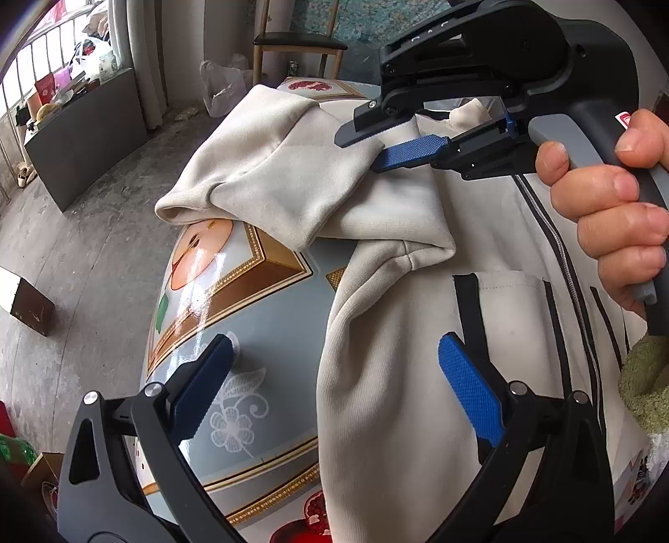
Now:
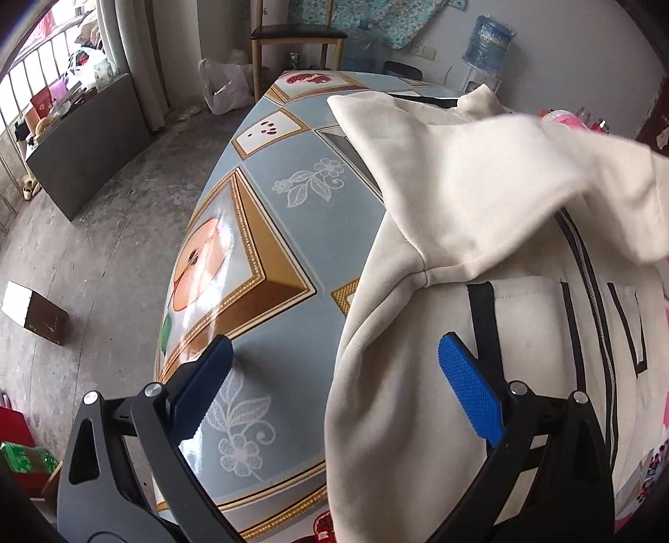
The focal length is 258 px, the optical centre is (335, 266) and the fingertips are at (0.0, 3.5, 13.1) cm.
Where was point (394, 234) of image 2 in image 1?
[381, 222]
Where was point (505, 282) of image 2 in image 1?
[489, 275]
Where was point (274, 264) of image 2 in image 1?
[273, 246]
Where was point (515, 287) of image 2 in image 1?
[499, 280]
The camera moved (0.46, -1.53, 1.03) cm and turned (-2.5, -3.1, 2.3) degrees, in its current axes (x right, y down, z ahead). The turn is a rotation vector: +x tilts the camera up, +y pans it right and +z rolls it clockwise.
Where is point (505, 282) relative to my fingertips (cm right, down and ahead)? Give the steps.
Same point in image 1: (489, 275)
Lens distortion: too large to triangulate
Estimated depth ≈ 14.1 cm
Right of the camera ≈ 11.0 cm
Down from the camera ≈ 1.1 cm
Offset = (right, down, depth) - fingertips = (11.0, 1.1, 14.1) - (0.0, 3.5, 13.1) = (11.0, -2.4, 1.0) cm
Would closing now pinch that exact spot? no
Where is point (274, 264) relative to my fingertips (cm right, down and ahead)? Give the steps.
Same point in image 1: (273, 246)
Lens distortion: small
Corrected for the turn = (273, 246) rotated by (2.5, 3.1, -2.3) degrees = (286, 237)
Shift in y = 237 - 264 = -27 px
Pixels from centre = 237 - 266 = -29 px
Depth = (focal length * move down - pixels from centre * move ahead) / shift = (258 * (-1.53) - (-29) * 1.03) / (-27) = (-394.74 - (-29.87)) / (-27) = -364.87 / (-27) = 13.5 cm
Right of the camera = (x - centre x) * depth / focal length = (274 - 335) * 13.5 / 258 = -3.2 cm
Down from the camera = (y - centre y) * depth / focal length = (264 - 266) * 13.5 / 258 = -0.1 cm
Offset = (right, down, depth) - fingertips = (-3.2, -0.1, 13.5) - (0.0, 3.5, 13.1) = (-3.2, -3.6, 0.4) cm
Would closing now pinch that exact spot? no
